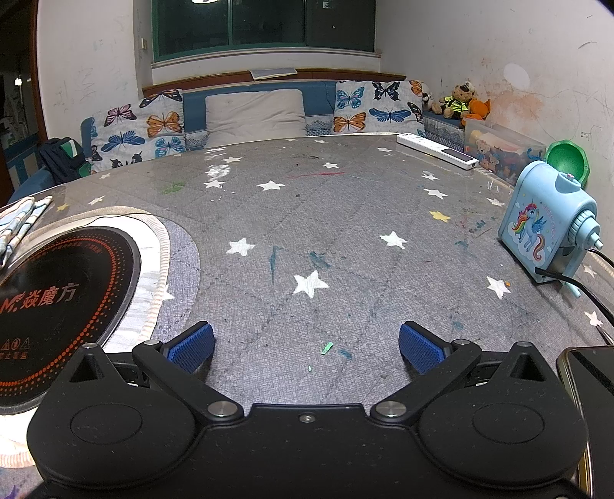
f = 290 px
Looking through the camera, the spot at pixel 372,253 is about 0.21 metres away.
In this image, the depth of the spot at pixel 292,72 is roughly 1.68 metres.
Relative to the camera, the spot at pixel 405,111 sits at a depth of 1.59 metres.
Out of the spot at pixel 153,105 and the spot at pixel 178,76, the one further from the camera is the spot at pixel 178,76.
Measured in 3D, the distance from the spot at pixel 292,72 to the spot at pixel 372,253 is 1.99 metres.
